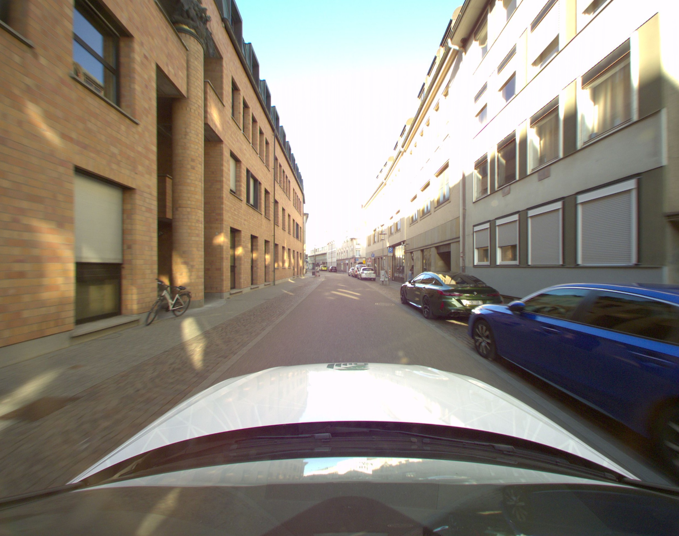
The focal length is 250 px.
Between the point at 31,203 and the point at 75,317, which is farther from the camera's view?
the point at 75,317

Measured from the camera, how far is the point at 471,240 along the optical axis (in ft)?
36.3

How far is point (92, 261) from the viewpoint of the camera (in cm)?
551

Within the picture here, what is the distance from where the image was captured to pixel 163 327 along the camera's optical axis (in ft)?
21.3

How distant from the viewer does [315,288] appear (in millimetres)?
16945

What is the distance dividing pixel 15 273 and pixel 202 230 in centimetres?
561

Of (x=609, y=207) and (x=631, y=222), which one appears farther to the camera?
(x=609, y=207)

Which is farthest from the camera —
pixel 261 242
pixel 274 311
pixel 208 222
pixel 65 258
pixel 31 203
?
pixel 261 242

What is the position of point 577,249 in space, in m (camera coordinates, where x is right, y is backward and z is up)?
(5.49, -5.98, 0.41)

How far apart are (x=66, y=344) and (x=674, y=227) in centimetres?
1111

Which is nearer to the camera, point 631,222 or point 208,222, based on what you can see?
point 631,222

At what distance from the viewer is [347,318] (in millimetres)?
7055

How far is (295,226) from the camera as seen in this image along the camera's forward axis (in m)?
32.0

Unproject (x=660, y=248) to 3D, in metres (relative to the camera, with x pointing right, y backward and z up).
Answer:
(5.53, -4.45, 0.31)

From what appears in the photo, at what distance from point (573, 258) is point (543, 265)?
0.93 m

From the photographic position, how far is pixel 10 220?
3918mm

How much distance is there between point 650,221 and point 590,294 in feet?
11.7

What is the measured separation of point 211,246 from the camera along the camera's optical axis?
1165 centimetres

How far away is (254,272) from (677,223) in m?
17.2

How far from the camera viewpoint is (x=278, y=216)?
22.9 m

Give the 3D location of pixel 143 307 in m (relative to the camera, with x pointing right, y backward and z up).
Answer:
(-5.20, -6.57, -1.04)

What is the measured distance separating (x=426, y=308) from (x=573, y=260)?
3.72m

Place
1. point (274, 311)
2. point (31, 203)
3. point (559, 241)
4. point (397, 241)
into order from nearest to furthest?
point (31, 203)
point (559, 241)
point (274, 311)
point (397, 241)
